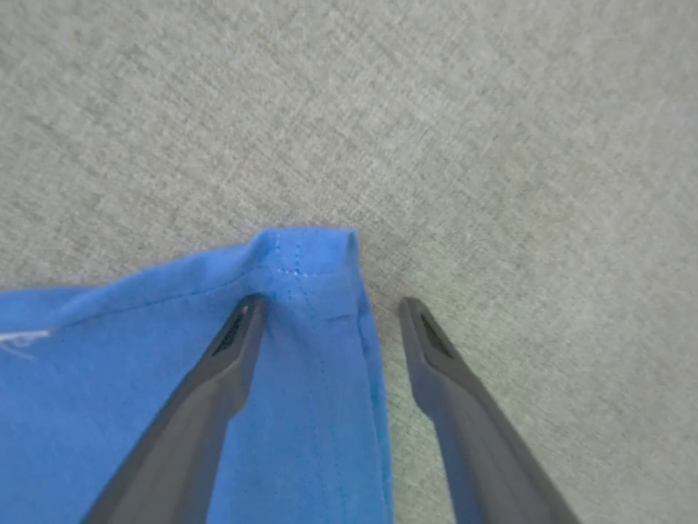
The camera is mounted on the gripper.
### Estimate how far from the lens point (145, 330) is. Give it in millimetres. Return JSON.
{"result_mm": 102}

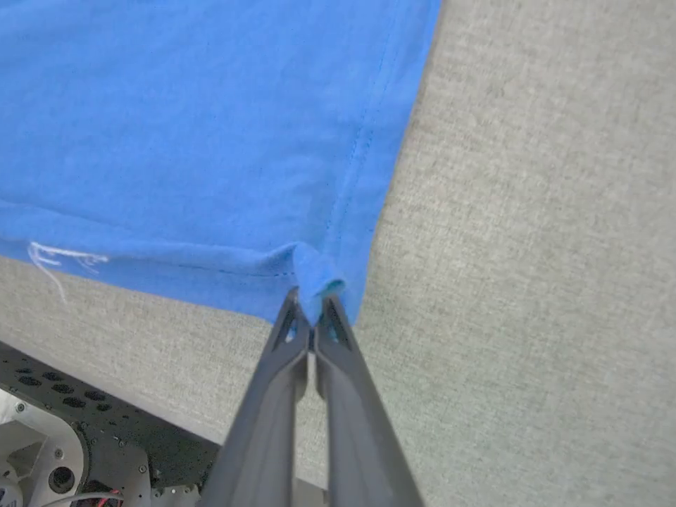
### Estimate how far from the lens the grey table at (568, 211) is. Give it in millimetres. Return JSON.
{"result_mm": 142}

